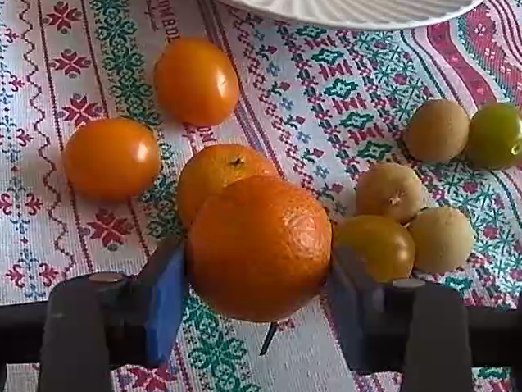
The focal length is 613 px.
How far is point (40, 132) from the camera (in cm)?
23.6
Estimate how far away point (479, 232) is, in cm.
23.9
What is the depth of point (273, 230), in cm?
13.5
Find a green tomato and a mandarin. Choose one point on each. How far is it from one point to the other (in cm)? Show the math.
Green tomato: pixel (498, 136), depth ~ 24.5 cm
Mandarin: pixel (259, 249), depth ~ 13.3 cm
Gap in the image plane ~ 10.4 cm
Depth gap = 24.5 - 13.3 = 11.2 cm
Total distance = sqrt(gap in the image plane**2 + depth gap**2) = sqrt(10.4**2 + 11.2**2) = 15.3 cm
